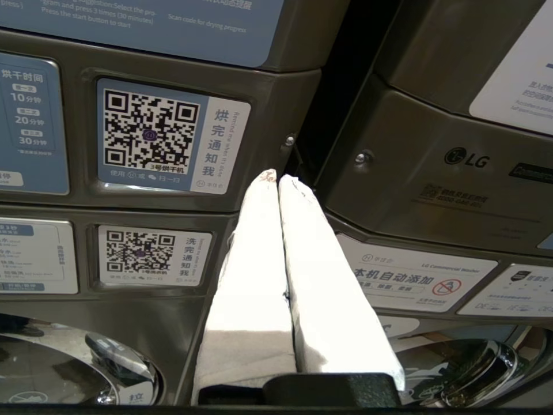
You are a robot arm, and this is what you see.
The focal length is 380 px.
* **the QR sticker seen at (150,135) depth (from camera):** 10.2 inches
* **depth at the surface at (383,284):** 17.2 inches
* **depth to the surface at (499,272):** 17.7 inches
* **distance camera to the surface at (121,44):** 8.3 inches
